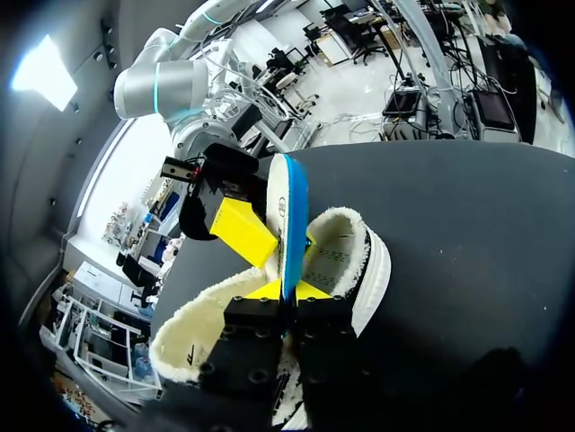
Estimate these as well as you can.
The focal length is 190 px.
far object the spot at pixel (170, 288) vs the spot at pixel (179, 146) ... the spot at pixel (170, 288)
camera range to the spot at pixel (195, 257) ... 42 cm
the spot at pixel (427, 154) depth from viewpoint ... 16 cm
